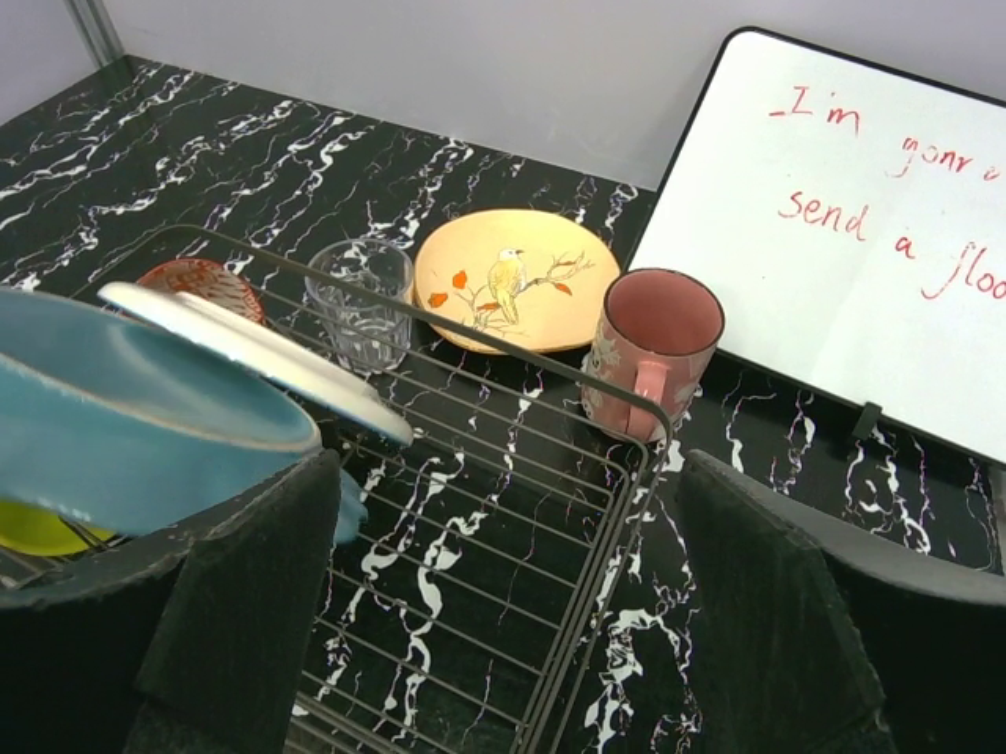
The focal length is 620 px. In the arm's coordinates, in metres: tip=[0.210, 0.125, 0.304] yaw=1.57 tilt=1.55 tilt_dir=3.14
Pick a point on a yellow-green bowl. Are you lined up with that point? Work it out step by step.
Yellow-green bowl: at (29, 530)
Spot straight below the gripper: (492, 713)
Gap right in the picture ≈ -0.274 m
Gap up in the picture ≈ 0.081 m
Picture right, in the arm's axes = (cos(yaw), sin(yaw)) = (cos(1.57), sin(1.57)) = (0.001, 1.000)
Picture up, in the arm's axes = (-sin(yaw), cos(yaw)) = (-1.000, 0.001)
Move = gap right · picture right + gap up · picture up = -0.274 · (0.001, 1.000) + 0.081 · (-1.000, 0.001) = (-0.081, -0.274) m
Goal = tip + move = (0.210, 0.125) + (-0.081, -0.274) = (0.129, -0.149) m
Distance to move = √((-0.081)² + (-0.274)²) = 0.286 m
Lined up (within 0.02 m)? 0.286 ≥ 0.02, so no
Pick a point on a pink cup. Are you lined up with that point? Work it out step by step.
Pink cup: at (662, 322)
Spot straight below the gripper: (492, 713)
Gap right in the picture ≈ 0.124 m
Gap up in the picture ≈ 0.248 m
Picture right, in the arm's axes = (cos(yaw), sin(yaw)) = (cos(1.57), sin(1.57)) = (0.001, 1.000)
Picture up, in the arm's axes = (-sin(yaw), cos(yaw)) = (-1.000, 0.001)
Move = gap right · picture right + gap up · picture up = 0.124 · (0.001, 1.000) + 0.248 · (-1.000, 0.001) = (-0.248, 0.124) m
Goal = tip + move = (0.210, 0.125) + (-0.248, 0.124) = (-0.038, 0.249) m
Distance to move = √((-0.248)² + 0.124²) = 0.277 m
Lined up (within 0.02 m)? 0.277 ≥ 0.02, so no
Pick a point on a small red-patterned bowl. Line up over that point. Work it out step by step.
Small red-patterned bowl: at (205, 278)
Spot straight below the gripper: (492, 713)
Gap right in the picture ≈ -0.212 m
Gap up in the picture ≈ 0.260 m
Picture right, in the arm's axes = (cos(yaw), sin(yaw)) = (cos(1.57), sin(1.57)) = (0.001, 1.000)
Picture up, in the arm's axes = (-sin(yaw), cos(yaw)) = (-1.000, 0.001)
Move = gap right · picture right + gap up · picture up = -0.212 · (0.001, 1.000) + 0.260 · (-1.000, 0.001) = (-0.260, -0.212) m
Goal = tip + move = (0.210, 0.125) + (-0.260, -0.212) = (-0.050, -0.087) m
Distance to move = √((-0.260)² + (-0.212)²) = 0.335 m
Lined up before the move (within 0.02 m)? 0.335 ≥ 0.02, so no
